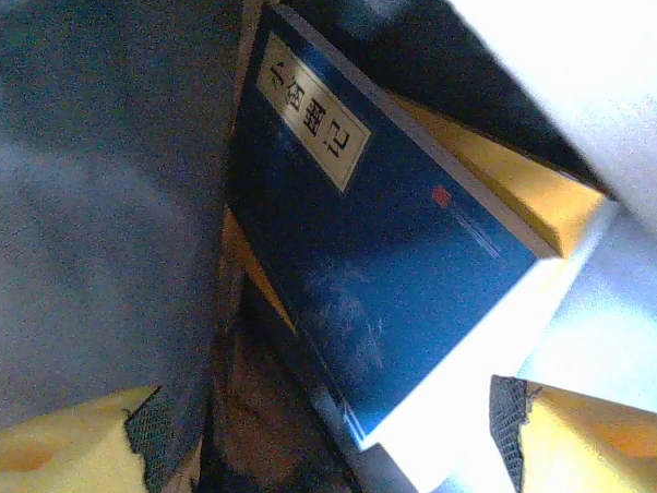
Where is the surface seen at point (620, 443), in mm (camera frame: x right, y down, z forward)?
(49, 33, 72)

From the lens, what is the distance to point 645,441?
70 mm

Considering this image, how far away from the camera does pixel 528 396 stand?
0.08 m

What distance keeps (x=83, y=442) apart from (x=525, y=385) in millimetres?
80

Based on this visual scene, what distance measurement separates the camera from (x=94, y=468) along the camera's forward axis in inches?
2.53

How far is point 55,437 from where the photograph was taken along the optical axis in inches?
2.77

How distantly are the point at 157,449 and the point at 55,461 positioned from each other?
0.089 ft

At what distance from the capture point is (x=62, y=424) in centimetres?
7.2

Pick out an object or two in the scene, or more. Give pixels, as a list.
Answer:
- blue book [389,253]

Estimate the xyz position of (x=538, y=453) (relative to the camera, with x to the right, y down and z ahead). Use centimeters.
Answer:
(3.8, 3.7, 7.6)

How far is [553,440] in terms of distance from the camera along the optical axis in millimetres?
71

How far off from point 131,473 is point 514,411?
0.240 ft

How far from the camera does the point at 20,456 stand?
0.07 meters

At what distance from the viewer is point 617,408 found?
7.5cm
